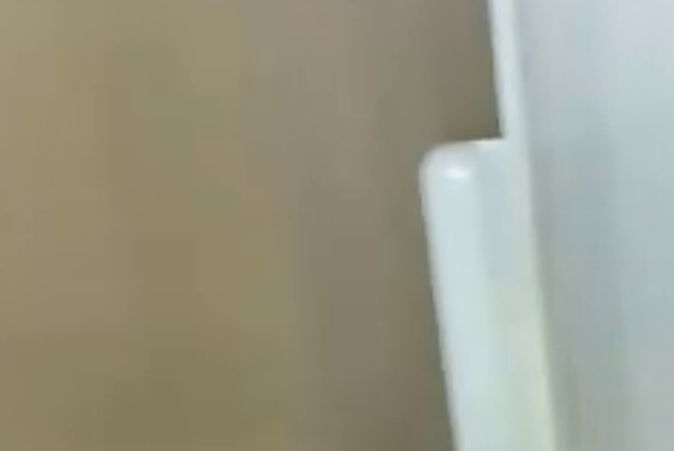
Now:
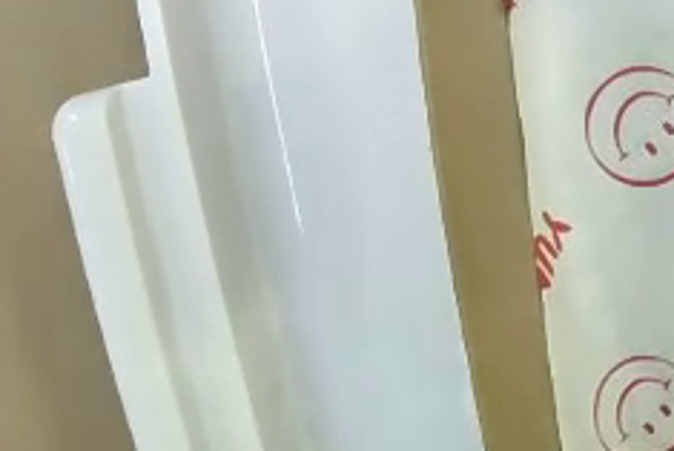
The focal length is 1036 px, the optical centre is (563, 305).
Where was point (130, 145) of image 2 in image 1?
[482, 190]
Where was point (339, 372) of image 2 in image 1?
[603, 370]
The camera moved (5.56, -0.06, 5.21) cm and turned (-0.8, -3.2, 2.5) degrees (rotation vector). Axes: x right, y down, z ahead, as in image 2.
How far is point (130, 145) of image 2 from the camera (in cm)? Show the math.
In image 1: (482, 190)
Lens distortion: too large to triangulate
Depth by eye ≈ 13.5 cm
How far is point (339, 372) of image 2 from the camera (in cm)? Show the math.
In image 1: (603, 370)
Lens distortion: small
Corrected for the turn = (603, 370) rotated by (0.8, 3.2, -2.5) degrees = (664, 353)
Disparity in x = 664 - 339 = 325 px
Pixels from centre = 664 - 563 = 101 px
Depth = (focal length * move right - pixels from centre * move ahead) / disparity = (1036 * 5.56 - 101 * 5.21) / 325 = (5760.16 - 526.21) / 325 = 5233.95 / 325 = 16.1 cm
